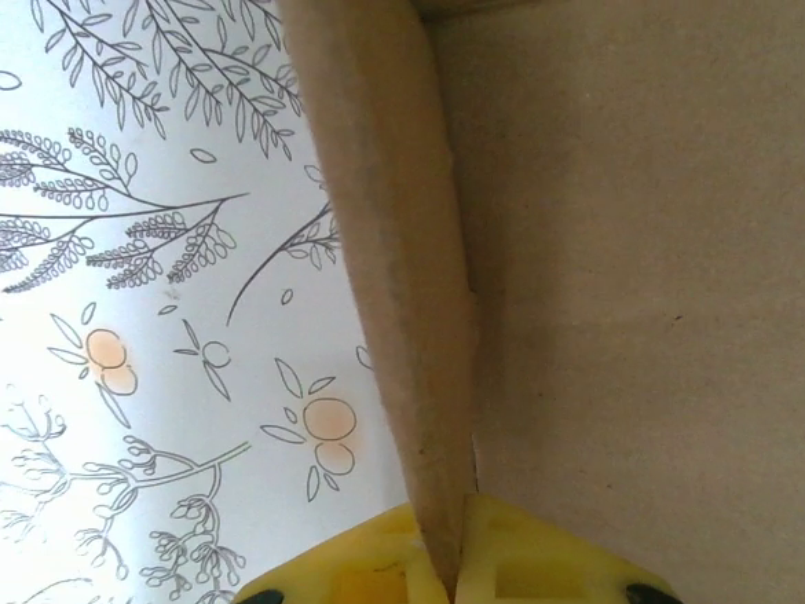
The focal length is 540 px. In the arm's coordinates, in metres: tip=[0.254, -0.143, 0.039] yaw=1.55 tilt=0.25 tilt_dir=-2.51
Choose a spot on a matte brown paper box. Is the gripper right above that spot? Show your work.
Matte brown paper box: at (643, 179)
Spot straight below the gripper: (473, 452)
Offset right in the picture ≈ 0.033 m
Offset up in the picture ≈ 0.058 m
Picture right, in the arm's axes = (cos(yaw), sin(yaw)) = (cos(1.55), sin(1.55)) = (0.021, 1.000)
Picture up, in the arm's axes = (-sin(yaw), cos(yaw)) = (-1.000, 0.021)
Move = offset right × picture right + offset up × picture up = 0.033 × (0.021, 1.000) + 0.058 × (-1.000, 0.021) = (-0.057, 0.034) m
Goal = tip + move = (0.254, -0.143) + (-0.057, 0.034) = (0.197, -0.109) m
Length of the move = √((-0.057)² + 0.034²) = 0.066 m
Lined up (within 0.02 m)? 0.066 ≥ 0.02, so no
